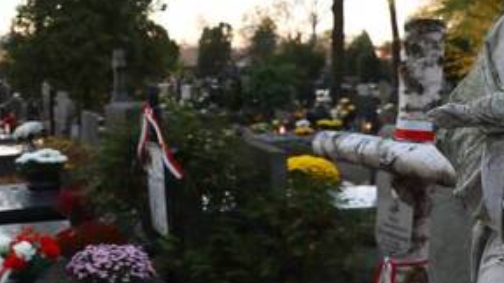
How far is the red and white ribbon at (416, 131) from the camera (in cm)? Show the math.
Edges: (393, 131), (435, 135)
True size ≈ 22.5 cm
Size in the image = √((435 - 393)² + (135 - 131)²) = 42 px
Focal length ≈ 730 px
Distance from the camera = focal length · true size / size in the image = 730 · 22.5 / 42 = 391.1 cm
